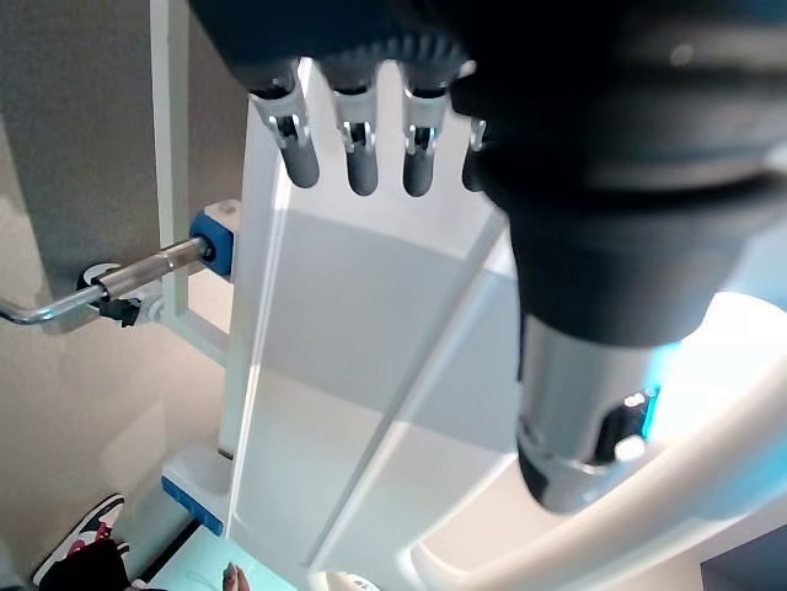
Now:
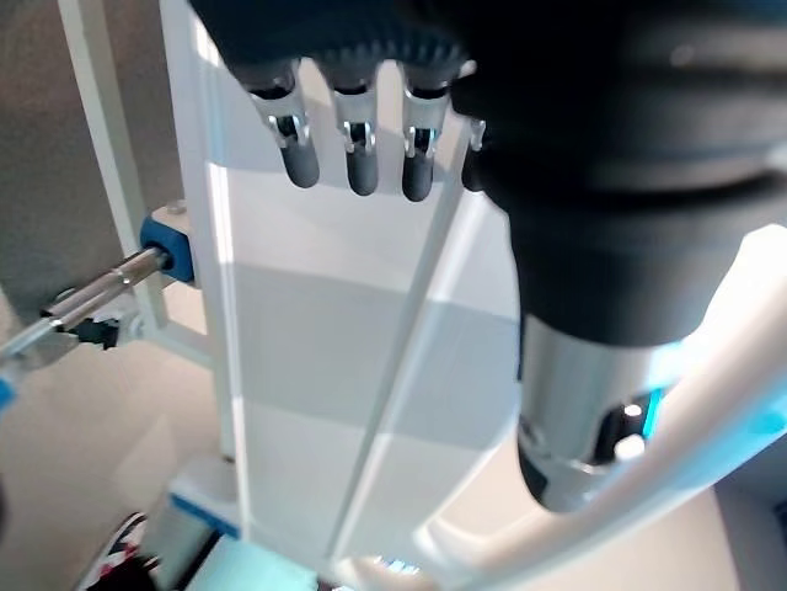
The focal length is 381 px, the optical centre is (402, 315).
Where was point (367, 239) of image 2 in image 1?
[404, 261]
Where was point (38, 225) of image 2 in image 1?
[86, 201]
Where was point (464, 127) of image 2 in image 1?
hidden
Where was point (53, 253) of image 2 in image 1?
[94, 228]
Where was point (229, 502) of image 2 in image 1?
[216, 495]
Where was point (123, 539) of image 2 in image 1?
[99, 519]
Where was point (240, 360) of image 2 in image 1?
[261, 354]
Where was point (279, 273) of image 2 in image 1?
[317, 280]
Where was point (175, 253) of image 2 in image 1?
[218, 247]
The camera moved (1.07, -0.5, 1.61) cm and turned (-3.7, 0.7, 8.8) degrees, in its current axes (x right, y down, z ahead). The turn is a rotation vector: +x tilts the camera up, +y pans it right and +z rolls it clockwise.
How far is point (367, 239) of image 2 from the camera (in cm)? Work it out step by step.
In image 1: (404, 261)
Lens distortion: small
Without the rotation = (404, 261) rotated by (3.7, -0.7, -8.8) degrees = (389, 236)
Disparity in x = 389 - 367 = 22 px
Pixels from centre = 389 - 402 = -13 px
Depth = (focal length * move right - pixels from centre * move ahead) / disparity = (381 * 1.07 - (-13) * 1.61) / 22 = (407.67 - (-20.93)) / 22 = 428.6 / 22 = 19.5 cm
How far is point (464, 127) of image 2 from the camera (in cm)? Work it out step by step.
In image 1: hidden, so can't triangulate
Depth ≈ 15.5 cm
